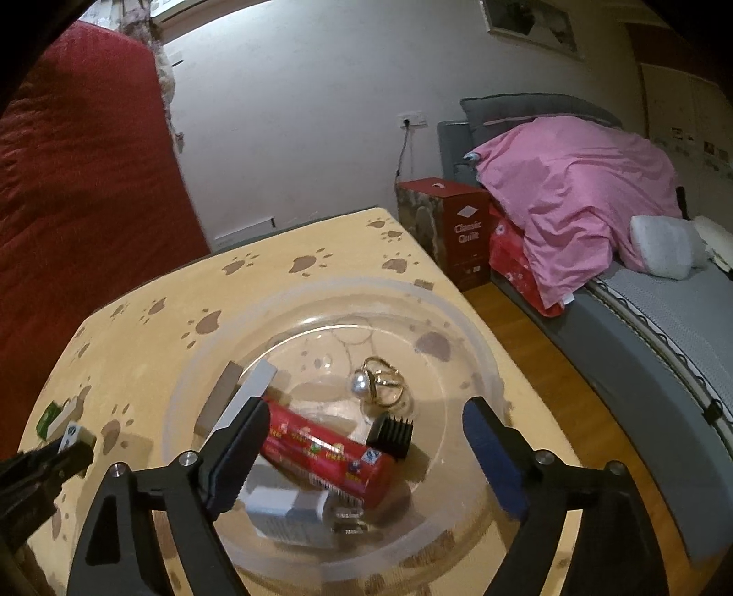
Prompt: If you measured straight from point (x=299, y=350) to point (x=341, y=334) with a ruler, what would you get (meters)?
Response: 0.039

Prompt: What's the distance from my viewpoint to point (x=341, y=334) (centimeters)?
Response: 24.4

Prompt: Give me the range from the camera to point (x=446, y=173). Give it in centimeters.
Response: 152.1

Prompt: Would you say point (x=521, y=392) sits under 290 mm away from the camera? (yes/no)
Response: yes

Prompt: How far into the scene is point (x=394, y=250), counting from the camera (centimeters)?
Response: 34.7

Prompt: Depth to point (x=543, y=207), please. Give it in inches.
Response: 33.9

